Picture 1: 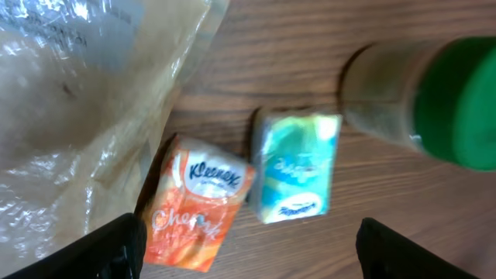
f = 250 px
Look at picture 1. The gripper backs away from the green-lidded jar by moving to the left.
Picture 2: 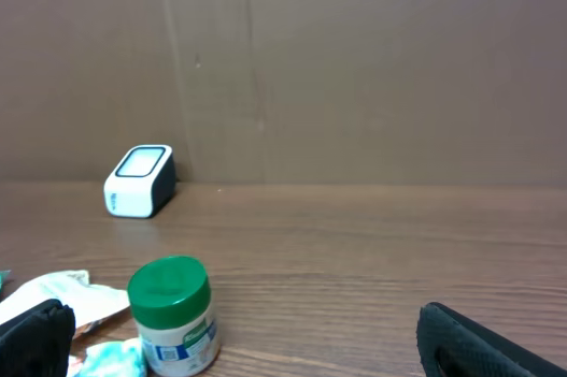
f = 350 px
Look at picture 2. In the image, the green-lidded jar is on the left.
